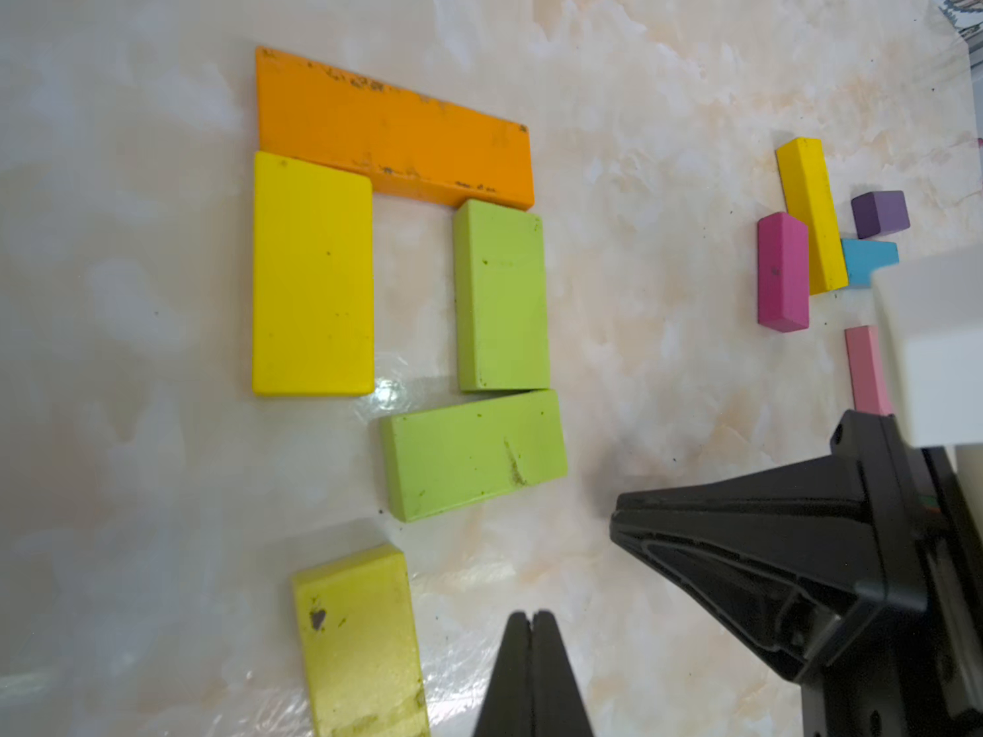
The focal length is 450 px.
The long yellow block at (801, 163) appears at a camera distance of 274 mm.
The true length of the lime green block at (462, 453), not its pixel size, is 61 mm.
